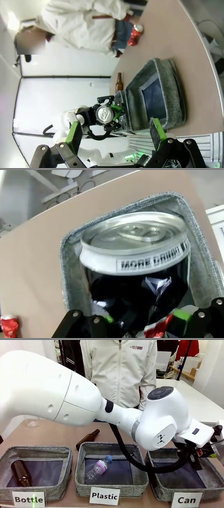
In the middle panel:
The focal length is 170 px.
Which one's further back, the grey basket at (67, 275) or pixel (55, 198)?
pixel (55, 198)
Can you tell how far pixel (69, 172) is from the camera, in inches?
60.9
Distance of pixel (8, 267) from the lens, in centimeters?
46.0
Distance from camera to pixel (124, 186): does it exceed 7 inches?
yes
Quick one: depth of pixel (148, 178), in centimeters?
34.3
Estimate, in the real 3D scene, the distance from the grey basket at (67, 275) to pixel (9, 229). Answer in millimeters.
657
